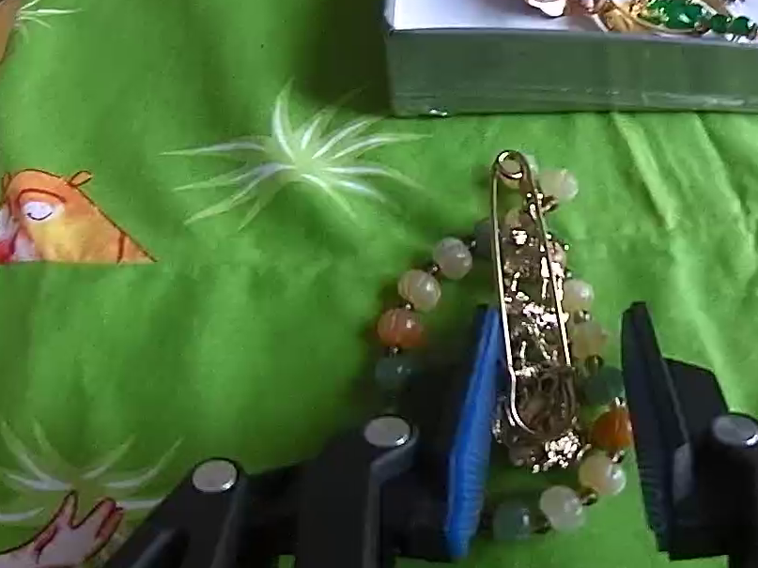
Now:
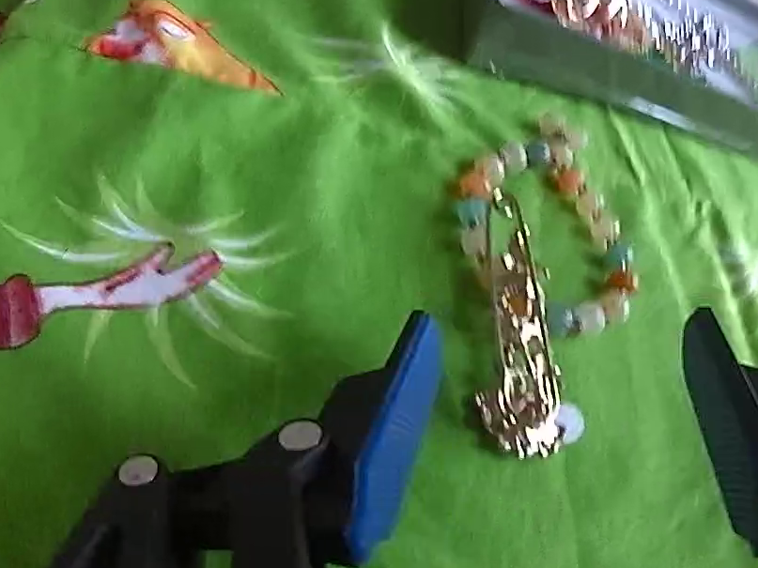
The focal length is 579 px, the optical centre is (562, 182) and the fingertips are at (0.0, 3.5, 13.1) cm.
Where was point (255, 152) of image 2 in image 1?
[134, 352]
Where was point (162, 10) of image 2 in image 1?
[27, 188]
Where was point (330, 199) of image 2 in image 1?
[218, 396]
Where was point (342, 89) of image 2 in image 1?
[229, 221]
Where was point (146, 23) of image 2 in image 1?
[15, 211]
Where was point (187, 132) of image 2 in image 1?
[65, 346]
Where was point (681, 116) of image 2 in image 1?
[718, 95]
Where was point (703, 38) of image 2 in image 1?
out of view
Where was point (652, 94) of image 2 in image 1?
[666, 78]
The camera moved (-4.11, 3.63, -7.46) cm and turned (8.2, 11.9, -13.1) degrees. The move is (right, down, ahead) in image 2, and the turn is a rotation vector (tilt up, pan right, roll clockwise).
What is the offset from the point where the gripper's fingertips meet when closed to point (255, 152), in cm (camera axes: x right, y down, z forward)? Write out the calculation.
In image 1: (134, 352)
Lens distortion: too large to triangulate
Estimated depth ≈ 15.2 cm
Right of the camera ≈ -9.0 cm
Down from the camera ≈ -0.9 cm
Offset = (right, down, depth) - fingertips = (-9.0, -0.9, 15.2) - (0.0, 3.5, 13.1) = (-9.0, -4.4, 2.1) cm
Between the fingers? no
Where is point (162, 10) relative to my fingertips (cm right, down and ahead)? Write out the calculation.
In image 1: (27, 188)
Lens distortion: too large to triangulate
Estimated depth ≈ 16.1 cm
Right of the camera ≈ -14.1 cm
Down from the camera ≈ -6.0 cm
Offset = (right, down, depth) - fingertips = (-14.1, -6.0, 16.1) - (0.0, 3.5, 13.1) = (-14.1, -9.5, 3.0) cm
Between the fingers? no
